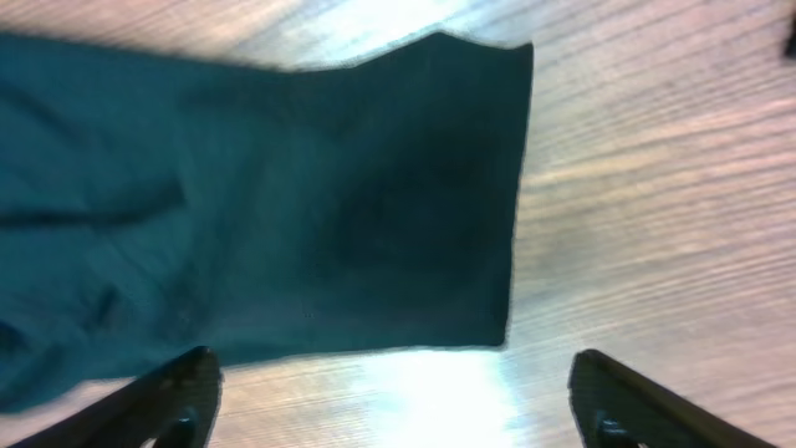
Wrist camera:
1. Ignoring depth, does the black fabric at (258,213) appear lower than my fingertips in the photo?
no
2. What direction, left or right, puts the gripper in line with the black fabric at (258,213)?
left
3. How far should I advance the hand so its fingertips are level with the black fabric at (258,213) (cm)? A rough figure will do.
roughly 15 cm
